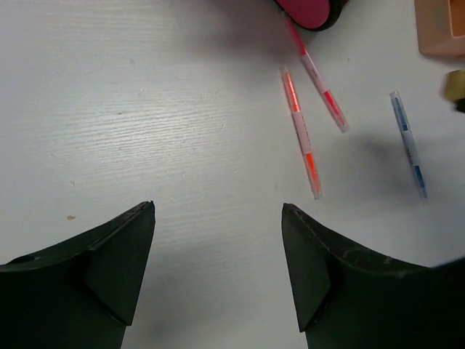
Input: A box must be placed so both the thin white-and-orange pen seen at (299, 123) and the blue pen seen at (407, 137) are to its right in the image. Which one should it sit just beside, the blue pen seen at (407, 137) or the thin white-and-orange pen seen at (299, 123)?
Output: the thin white-and-orange pen
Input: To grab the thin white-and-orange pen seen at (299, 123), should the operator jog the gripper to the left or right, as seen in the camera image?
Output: right
